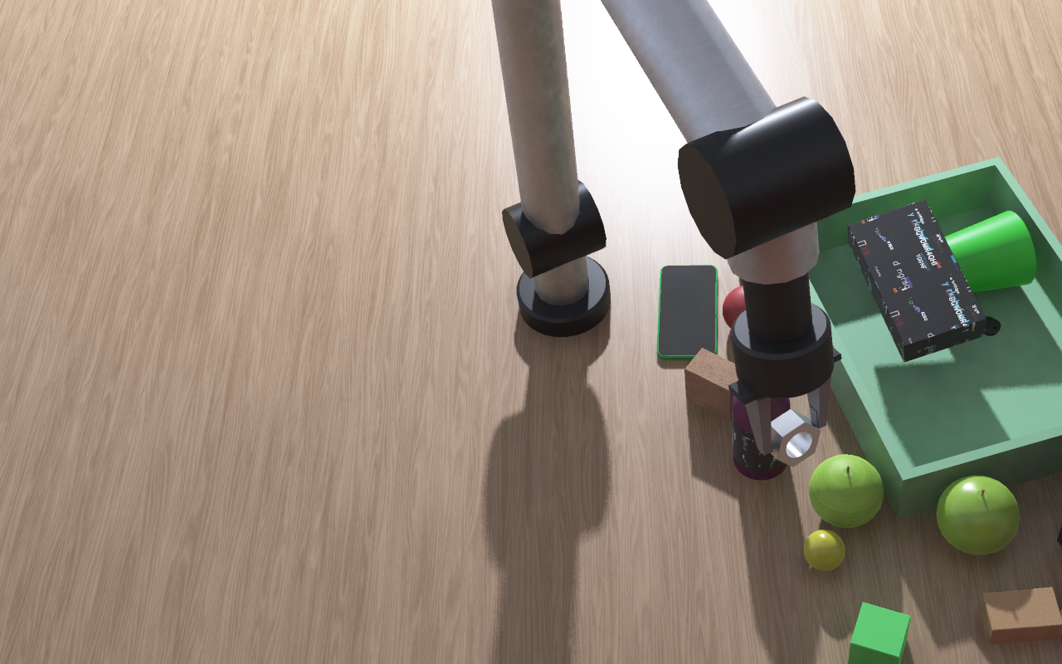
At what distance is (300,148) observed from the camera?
2050 millimetres

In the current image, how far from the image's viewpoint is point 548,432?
1.685 metres

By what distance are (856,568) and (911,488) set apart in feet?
0.337

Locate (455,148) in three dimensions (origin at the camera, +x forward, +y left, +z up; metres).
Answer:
(2.013, 0.106, 0.256)

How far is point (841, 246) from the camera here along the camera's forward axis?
1.811m

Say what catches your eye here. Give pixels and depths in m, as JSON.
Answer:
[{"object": "cup", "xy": [995, 253], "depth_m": 1.674}, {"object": "box", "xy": [711, 383], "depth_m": 1.632}]

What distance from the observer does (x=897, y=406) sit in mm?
1648

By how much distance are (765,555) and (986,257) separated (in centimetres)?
44.6

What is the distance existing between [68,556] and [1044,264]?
3.893 ft

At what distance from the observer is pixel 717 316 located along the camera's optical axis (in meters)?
1.766

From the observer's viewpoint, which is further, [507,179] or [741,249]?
[507,179]

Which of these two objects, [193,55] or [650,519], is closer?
[650,519]

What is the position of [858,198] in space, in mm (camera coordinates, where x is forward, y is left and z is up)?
(1761, -399, 162)

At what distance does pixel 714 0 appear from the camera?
215.2 cm

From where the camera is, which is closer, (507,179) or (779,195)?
(779,195)

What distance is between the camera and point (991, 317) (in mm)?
1708

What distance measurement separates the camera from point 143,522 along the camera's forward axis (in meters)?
1.671

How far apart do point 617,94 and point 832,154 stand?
3.511ft
